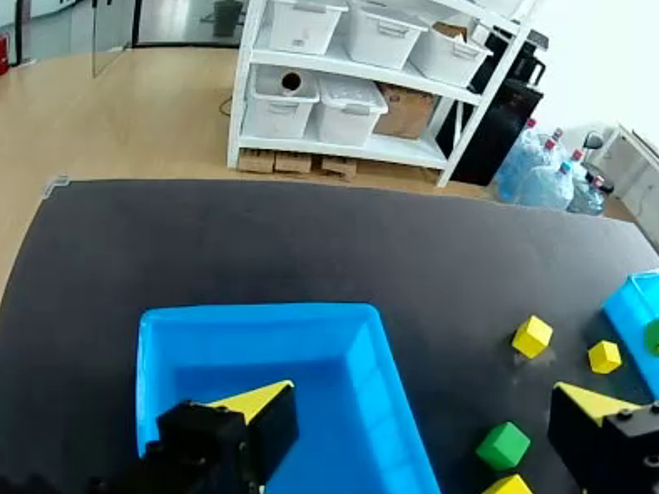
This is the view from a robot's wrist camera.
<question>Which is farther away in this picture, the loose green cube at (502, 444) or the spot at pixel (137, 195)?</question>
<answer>spot at pixel (137, 195)</answer>
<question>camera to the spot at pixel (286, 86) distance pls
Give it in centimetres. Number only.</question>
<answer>139.3</answer>
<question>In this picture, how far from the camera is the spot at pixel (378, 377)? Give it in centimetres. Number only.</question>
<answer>23.3</answer>
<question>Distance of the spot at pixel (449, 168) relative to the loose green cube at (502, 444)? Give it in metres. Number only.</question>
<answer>1.739</answer>
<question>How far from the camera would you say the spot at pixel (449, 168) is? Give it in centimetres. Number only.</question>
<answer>178.6</answer>
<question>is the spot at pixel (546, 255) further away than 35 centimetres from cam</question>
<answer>yes</answer>
